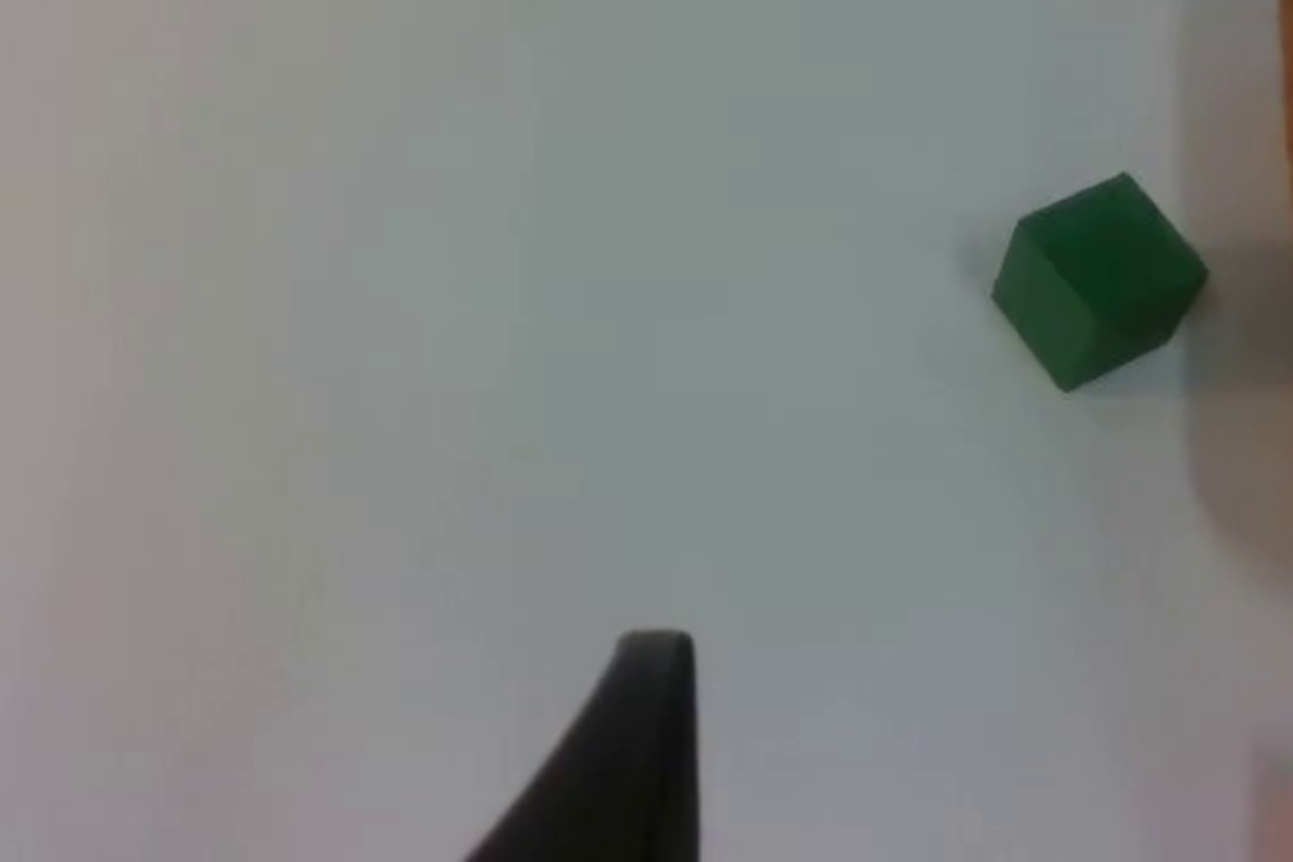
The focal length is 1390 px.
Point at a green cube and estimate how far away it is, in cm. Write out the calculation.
Location: (1098, 283)
Endpoints: (1021, 333), (1169, 224)
Span in the image = √((1169 − 1021)² + (333 − 224)²) = 184 px
Real span ≈ 6.5 cm
Distance from the camera = focal length × real span ÷ span in the image = 1390 × 6.5 ÷ 184 = 49.1 cm
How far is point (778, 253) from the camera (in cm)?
54.0
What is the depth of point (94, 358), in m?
0.500
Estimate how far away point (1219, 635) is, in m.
0.466
